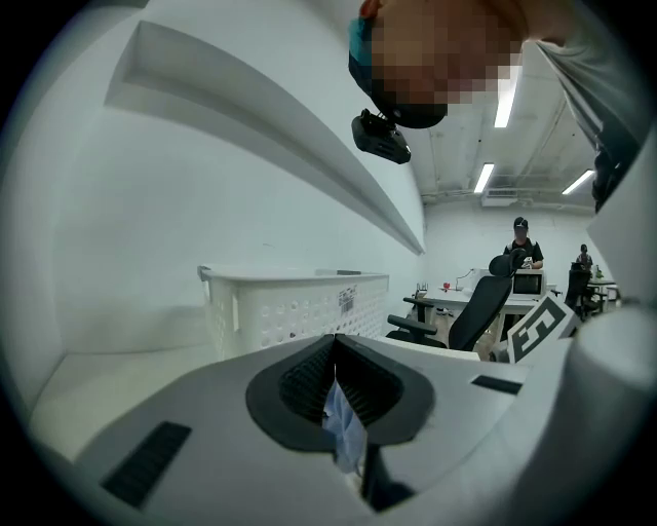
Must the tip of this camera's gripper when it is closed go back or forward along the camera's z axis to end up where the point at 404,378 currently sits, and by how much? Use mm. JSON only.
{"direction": "back", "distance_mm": 56}

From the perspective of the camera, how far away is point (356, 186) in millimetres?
867

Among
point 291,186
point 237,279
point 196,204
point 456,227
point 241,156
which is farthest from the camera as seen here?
point 456,227

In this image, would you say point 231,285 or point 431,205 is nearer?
point 231,285

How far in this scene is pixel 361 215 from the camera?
98.7 centimetres

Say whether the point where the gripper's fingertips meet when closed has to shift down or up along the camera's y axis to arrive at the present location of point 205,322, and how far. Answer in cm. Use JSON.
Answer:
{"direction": "down", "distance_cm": 9.7}

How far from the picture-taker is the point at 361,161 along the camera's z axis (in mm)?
638

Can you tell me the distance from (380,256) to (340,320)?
46.28 inches

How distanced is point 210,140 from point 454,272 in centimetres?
491.7

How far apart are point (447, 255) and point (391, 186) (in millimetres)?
3813

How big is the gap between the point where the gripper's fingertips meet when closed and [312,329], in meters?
0.065

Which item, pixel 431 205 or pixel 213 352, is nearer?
pixel 213 352

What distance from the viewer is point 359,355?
0.081 meters

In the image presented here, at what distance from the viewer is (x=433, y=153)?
81.22 inches

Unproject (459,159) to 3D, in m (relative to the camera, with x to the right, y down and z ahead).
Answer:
(2.456, -1.947, 2.109)

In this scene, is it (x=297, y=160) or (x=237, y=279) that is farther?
(x=297, y=160)

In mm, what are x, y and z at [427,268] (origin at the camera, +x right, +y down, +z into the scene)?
(2725, 190, 3922)

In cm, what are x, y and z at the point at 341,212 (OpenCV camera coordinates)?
(5.9, -26.3, 79.3)

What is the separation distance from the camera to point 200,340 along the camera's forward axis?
29.4cm

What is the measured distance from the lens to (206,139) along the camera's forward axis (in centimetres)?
28.0

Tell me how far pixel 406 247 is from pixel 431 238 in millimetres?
2381

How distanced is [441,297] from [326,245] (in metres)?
1.082

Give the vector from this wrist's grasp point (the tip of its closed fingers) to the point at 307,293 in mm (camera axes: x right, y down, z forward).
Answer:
(-31, -22, 43)

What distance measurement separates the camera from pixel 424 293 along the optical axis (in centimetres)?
344.3

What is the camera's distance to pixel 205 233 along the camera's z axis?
1.044 feet

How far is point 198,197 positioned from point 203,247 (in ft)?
0.405

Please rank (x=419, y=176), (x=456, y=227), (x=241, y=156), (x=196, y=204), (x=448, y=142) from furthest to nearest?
1. (x=456, y=227)
2. (x=419, y=176)
3. (x=448, y=142)
4. (x=241, y=156)
5. (x=196, y=204)
